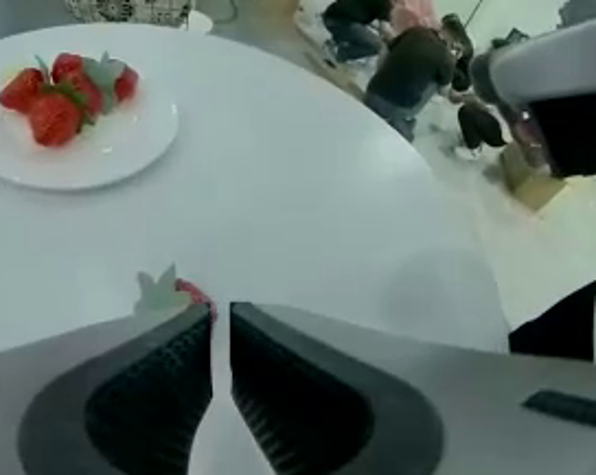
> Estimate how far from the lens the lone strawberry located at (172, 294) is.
It's roughly 14.7 cm from the lens.
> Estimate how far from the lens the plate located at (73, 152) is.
It's roughly 16.3 cm from the lens.
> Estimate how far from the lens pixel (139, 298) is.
It's roughly 14.7 cm from the lens.
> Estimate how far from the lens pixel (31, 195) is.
It's roughly 14.3 cm from the lens.
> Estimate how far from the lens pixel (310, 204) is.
It's roughly 23.6 cm from the lens.
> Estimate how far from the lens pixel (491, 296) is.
It's roughly 26.5 cm from the lens.
